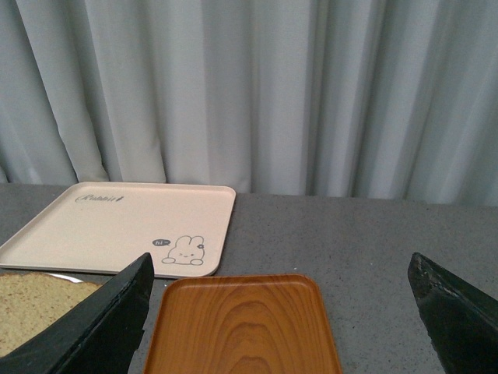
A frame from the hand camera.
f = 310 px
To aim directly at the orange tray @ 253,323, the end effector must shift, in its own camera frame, down.
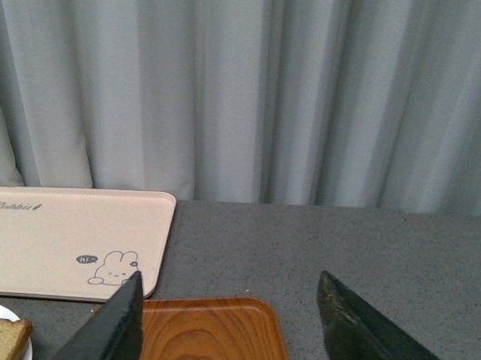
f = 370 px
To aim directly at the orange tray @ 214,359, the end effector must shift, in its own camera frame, down.
